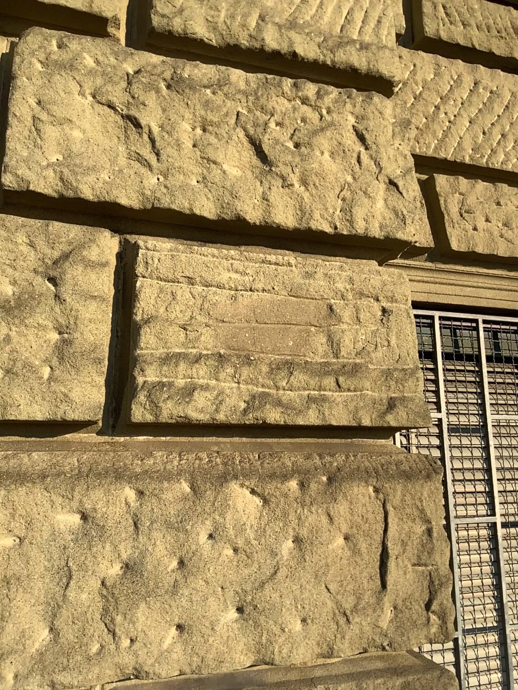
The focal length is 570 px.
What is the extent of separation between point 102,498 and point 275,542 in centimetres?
38

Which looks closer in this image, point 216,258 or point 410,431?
point 216,258

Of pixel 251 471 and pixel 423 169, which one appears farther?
pixel 423 169

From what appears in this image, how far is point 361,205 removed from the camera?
155 centimetres

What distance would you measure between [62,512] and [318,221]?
3.04 feet

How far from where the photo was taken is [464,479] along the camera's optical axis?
84.6 inches

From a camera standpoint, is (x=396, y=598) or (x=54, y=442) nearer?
(x=54, y=442)

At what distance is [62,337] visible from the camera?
4.00 feet

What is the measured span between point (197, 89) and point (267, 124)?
0.65ft

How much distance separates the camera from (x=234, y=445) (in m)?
1.35

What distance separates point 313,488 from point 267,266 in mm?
552

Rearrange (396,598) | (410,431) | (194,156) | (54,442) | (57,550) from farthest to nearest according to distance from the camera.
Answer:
(410,431) → (194,156) → (396,598) → (54,442) → (57,550)

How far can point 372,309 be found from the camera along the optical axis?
151 cm

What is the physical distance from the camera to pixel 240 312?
55.0 inches

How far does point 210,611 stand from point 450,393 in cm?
138

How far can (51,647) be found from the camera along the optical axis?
1085mm

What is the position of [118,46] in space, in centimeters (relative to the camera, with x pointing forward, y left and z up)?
(150, 36, 76)

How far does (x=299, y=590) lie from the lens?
125cm

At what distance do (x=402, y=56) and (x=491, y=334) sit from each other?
106 cm

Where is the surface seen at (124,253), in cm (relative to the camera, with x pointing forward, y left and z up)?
(133, 31, 20)

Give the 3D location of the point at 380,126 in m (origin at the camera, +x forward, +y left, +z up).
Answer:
(1.63, -0.35, 0.60)

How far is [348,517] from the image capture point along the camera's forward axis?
52.0 inches

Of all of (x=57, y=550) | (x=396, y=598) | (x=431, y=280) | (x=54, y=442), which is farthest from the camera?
(x=431, y=280)
